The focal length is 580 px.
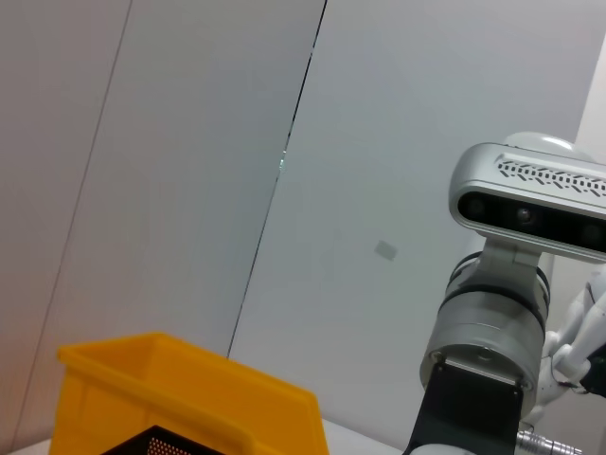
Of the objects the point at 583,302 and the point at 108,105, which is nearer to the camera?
the point at 108,105

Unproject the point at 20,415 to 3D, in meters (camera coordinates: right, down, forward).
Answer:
(-0.254, 0.171, 0.536)

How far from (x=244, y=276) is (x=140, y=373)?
0.344 m

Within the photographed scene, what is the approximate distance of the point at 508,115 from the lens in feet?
2.652

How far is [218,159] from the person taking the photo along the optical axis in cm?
73.2

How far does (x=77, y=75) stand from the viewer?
0.491 meters

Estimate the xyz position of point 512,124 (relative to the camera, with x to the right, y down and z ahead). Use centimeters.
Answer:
(29.9, -14.6, 80.6)

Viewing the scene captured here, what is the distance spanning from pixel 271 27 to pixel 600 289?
1590mm

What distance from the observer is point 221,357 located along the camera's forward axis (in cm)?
56.4

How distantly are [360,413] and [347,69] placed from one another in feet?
1.682

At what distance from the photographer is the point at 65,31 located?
0.470 m

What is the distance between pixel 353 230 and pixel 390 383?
22.7 centimetres

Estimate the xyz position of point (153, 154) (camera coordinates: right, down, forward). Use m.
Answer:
(-0.151, -0.080, 0.610)

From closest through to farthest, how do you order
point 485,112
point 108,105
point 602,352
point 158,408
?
point 158,408, point 108,105, point 485,112, point 602,352

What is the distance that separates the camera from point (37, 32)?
44.6cm

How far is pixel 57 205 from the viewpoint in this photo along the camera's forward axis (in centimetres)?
50.8

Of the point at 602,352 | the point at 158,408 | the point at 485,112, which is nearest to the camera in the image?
the point at 158,408

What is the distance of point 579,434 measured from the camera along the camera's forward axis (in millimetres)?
2371

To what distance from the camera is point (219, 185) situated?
749 mm

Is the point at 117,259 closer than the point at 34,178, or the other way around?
the point at 34,178

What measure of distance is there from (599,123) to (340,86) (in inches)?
73.00

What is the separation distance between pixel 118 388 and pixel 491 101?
629 millimetres

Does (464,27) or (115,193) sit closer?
(115,193)
